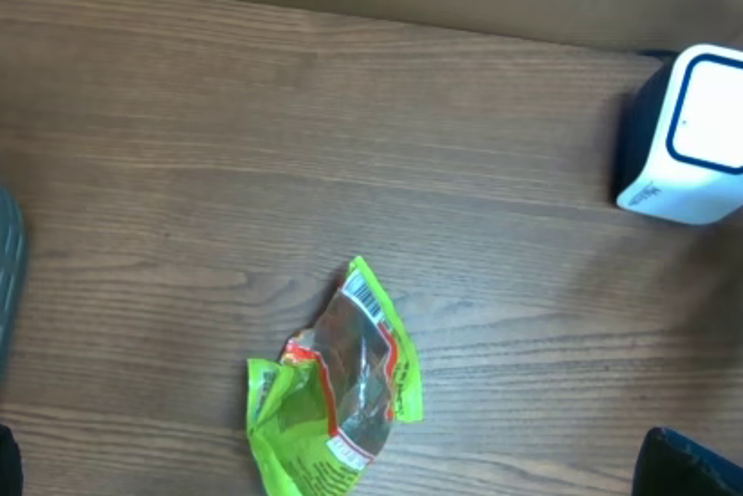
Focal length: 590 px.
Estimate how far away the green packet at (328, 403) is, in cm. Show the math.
Actual span ≈ 14.5 cm
Edge pixels: (260, 469), (404, 330)
Apparent span = √((404 - 260)² + (469 - 330)²) = 200 px
Distance from the camera = focal length · actual span / apparent span = 590 · 14.5 / 200 = 42.8 cm
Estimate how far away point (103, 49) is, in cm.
52.6
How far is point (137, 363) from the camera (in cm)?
46.1
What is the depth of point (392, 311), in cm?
45.0
